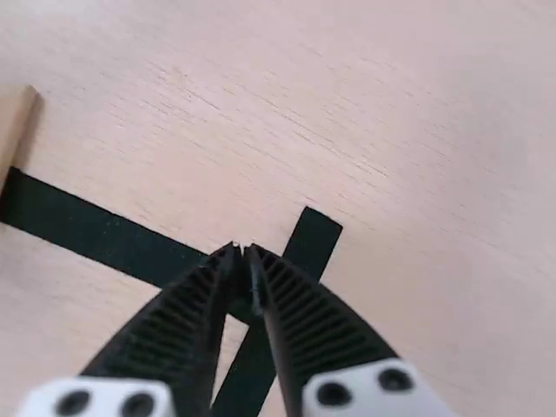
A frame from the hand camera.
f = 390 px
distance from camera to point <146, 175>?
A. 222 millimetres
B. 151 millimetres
B
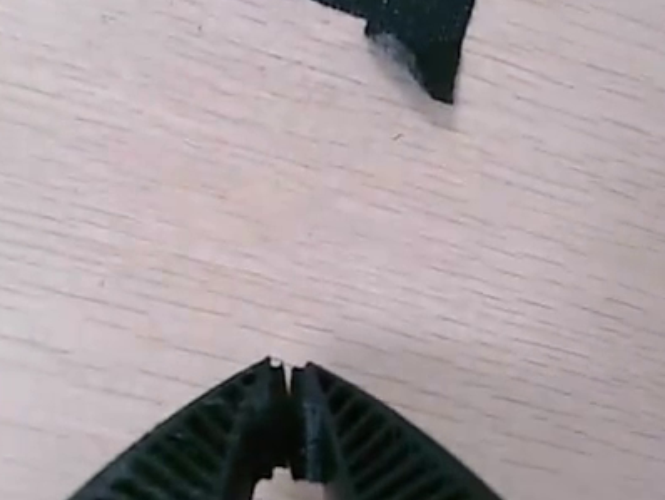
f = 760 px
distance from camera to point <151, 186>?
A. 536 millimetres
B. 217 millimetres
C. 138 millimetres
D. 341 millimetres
C
